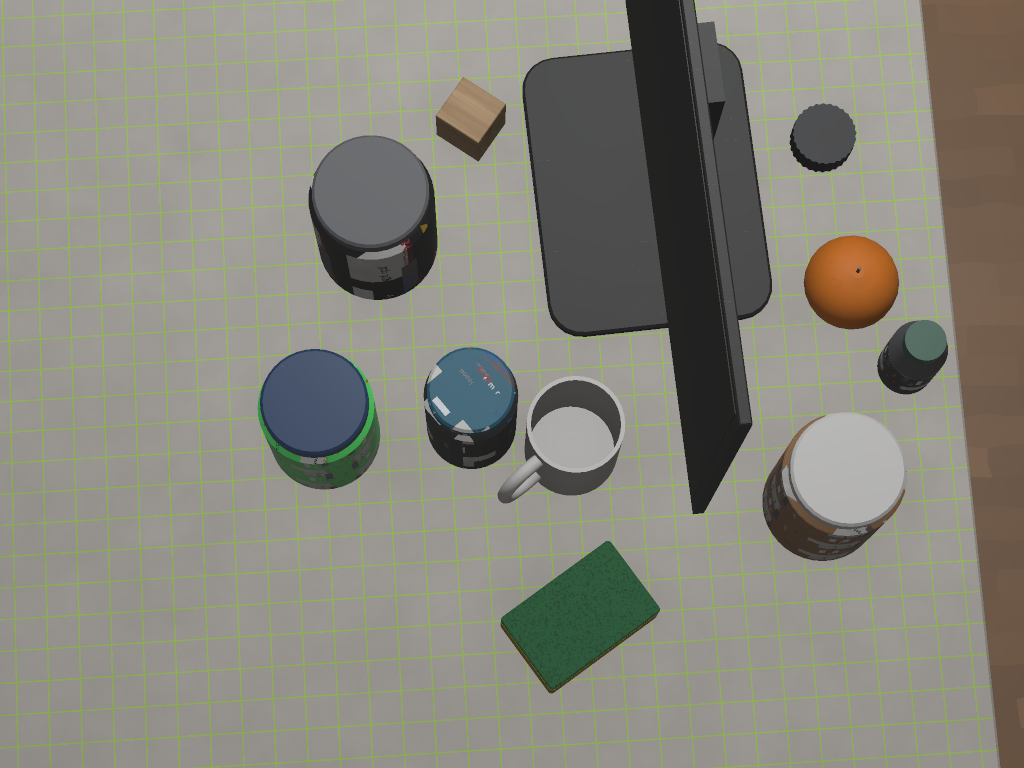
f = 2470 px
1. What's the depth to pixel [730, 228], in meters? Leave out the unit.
1.87
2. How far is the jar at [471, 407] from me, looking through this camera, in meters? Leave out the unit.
1.71
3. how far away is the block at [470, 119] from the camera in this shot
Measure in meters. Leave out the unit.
1.84
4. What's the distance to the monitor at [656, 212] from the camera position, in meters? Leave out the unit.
1.78
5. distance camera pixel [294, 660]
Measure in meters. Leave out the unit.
1.80
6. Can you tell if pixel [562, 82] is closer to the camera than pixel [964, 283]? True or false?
True
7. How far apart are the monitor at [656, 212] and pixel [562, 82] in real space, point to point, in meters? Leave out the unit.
0.17
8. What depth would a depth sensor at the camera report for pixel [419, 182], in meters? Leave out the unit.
1.73
